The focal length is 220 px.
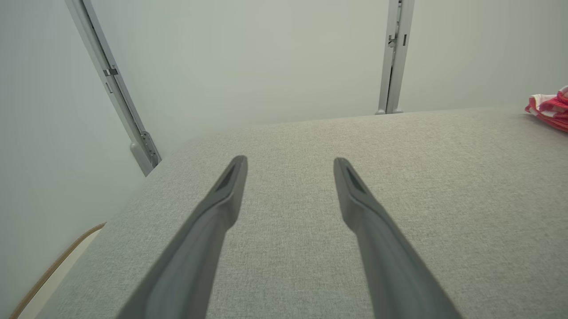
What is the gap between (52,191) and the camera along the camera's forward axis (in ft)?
1.658

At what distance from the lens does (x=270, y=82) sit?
801mm

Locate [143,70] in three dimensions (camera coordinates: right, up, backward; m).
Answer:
(-0.510, 0.305, -0.784)

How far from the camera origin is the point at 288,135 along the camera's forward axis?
0.442m

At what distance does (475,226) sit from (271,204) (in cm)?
22.6

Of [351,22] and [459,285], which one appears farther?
[351,22]

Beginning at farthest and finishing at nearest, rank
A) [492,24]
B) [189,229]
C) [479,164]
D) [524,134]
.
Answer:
[492,24] > [524,134] > [479,164] > [189,229]

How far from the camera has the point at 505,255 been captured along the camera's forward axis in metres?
0.193

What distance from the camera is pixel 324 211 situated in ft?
0.858

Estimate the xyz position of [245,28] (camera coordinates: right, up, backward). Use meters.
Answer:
(-0.122, 0.413, -0.708)

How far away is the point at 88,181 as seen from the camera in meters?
0.610

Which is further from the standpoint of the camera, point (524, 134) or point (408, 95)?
point (408, 95)

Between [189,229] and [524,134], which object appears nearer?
[189,229]

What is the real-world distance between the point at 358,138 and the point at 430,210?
17.9 centimetres

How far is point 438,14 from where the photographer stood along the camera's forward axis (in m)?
0.667

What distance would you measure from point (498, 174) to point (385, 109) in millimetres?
622

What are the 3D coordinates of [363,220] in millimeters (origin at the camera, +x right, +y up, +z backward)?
(29, -24, -78)

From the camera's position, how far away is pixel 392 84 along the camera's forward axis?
79.4 centimetres

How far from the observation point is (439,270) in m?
0.193

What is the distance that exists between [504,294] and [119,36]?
106.8 cm

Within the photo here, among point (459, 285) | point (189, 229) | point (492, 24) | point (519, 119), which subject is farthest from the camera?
point (492, 24)

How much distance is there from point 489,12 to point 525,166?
0.687 metres

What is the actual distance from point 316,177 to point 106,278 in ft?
0.898
